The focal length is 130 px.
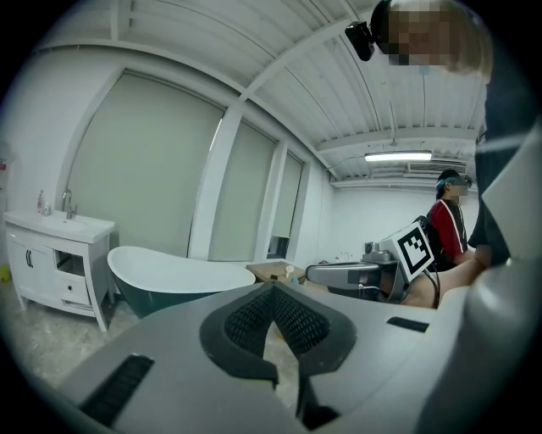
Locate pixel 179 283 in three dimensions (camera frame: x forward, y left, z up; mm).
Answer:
(1013, 892, -635)

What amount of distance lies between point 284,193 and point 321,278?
2309 millimetres

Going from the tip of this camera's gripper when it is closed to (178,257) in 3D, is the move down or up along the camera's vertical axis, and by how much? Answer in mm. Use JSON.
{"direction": "down", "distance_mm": 346}

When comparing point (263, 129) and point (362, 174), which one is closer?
point (263, 129)

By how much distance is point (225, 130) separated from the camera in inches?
54.12

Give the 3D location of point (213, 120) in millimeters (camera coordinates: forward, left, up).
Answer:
(1383, 759, 1308)

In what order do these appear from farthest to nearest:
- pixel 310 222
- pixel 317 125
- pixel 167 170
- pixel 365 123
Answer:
pixel 310 222
pixel 317 125
pixel 365 123
pixel 167 170

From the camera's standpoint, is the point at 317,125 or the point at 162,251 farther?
the point at 317,125

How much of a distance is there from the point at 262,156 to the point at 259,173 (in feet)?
0.999

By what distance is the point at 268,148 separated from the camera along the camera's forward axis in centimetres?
203.8

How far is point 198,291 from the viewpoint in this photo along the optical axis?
70.7 centimetres

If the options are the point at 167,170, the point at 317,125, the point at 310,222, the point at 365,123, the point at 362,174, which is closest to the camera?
the point at 167,170

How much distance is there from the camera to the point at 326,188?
3116 mm

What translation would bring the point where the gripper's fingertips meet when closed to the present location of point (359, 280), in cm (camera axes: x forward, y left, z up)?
(2.1, -10.2, -2.3)

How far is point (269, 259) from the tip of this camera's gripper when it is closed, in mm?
2275

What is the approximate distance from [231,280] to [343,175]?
12.543 ft

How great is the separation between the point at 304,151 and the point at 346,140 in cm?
84.3

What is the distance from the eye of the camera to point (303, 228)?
2545 mm

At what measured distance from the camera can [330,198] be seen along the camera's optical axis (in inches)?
131.25

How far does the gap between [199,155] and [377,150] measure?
308.3cm

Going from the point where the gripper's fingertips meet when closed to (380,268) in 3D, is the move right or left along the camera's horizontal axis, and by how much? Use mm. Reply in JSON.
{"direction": "right", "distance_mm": 129}

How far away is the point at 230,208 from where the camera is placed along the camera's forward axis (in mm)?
1707

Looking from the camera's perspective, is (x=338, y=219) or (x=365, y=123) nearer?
(x=365, y=123)

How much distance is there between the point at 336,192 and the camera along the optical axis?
3425mm

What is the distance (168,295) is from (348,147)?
299.2 cm

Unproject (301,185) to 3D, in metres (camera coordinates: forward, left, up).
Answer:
(2.638, -0.665, 0.712)

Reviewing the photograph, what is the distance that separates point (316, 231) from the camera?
2.900 metres
